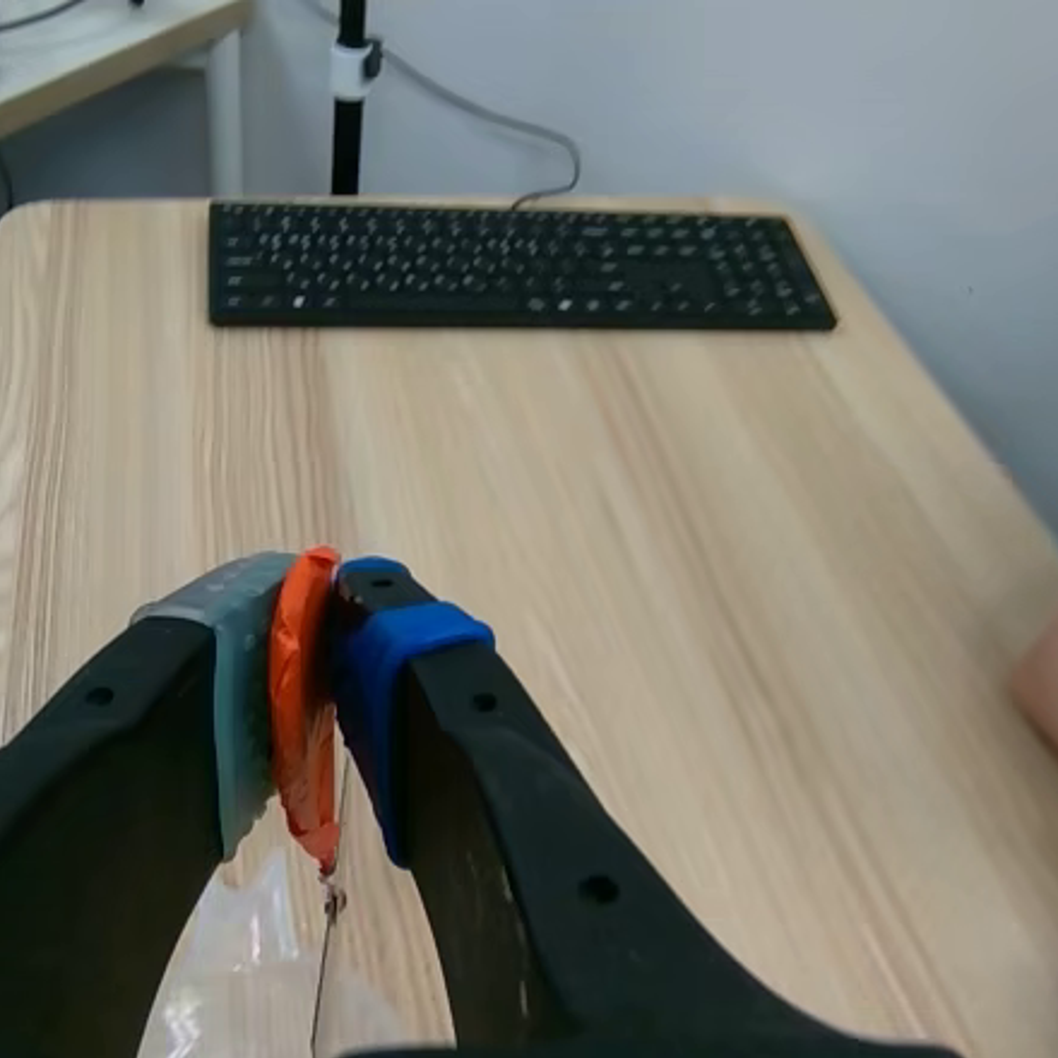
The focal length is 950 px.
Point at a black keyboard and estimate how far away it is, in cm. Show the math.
Location: (373, 265)
Edge pixels: (210, 264), (808, 268)
Apparent size = sqrt((808 - 210)**2 + (268 - 264)**2) = 598 px
Physical size ~ 40.4 cm
Depth = focal length * physical size / apparent size = 950 * 40.4 / 598 = 64.2 cm
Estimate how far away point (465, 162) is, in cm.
85.7
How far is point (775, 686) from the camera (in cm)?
44.6
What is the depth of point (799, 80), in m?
0.662
